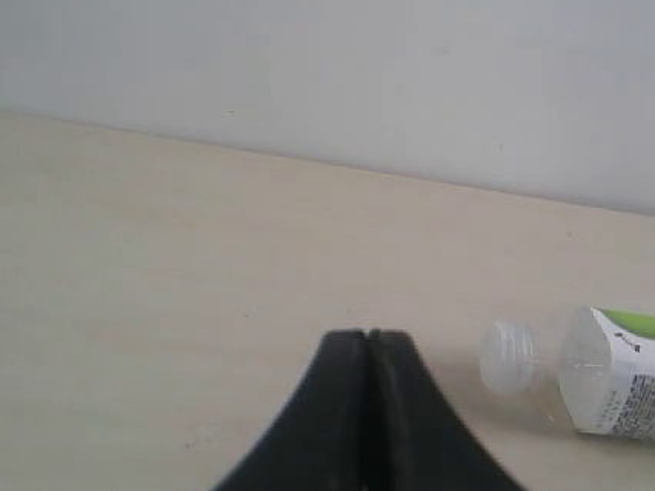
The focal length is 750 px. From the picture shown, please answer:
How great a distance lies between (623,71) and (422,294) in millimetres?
305

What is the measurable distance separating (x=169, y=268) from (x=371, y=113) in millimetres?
261

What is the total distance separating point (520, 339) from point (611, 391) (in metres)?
0.062

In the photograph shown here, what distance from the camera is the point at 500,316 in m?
0.533

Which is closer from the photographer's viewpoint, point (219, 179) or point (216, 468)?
point (216, 468)

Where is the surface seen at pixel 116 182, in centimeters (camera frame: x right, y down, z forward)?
(-16.4, -5.0, 59.8)

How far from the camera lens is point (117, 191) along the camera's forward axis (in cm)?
58.4

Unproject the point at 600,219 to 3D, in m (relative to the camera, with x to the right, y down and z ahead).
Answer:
(0.257, -0.024, 0.702)

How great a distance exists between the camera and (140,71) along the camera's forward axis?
0.654 m

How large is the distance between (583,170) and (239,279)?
1.256 ft

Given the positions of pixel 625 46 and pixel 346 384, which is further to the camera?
pixel 625 46

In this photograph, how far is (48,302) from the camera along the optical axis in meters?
0.461

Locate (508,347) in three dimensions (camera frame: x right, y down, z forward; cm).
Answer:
(10.8, 6.1, 45.6)

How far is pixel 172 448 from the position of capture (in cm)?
38.4

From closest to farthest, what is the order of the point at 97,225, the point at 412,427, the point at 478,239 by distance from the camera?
the point at 412,427 → the point at 97,225 → the point at 478,239

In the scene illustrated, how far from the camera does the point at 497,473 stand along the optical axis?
3.13 inches

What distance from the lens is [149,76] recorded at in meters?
0.657

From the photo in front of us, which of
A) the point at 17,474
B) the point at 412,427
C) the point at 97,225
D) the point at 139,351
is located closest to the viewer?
the point at 412,427

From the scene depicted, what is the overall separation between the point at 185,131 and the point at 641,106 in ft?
1.383

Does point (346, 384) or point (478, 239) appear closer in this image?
point (346, 384)

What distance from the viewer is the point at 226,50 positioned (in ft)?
2.117

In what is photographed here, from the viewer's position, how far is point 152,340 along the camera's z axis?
448 millimetres

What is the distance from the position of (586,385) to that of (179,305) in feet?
0.811
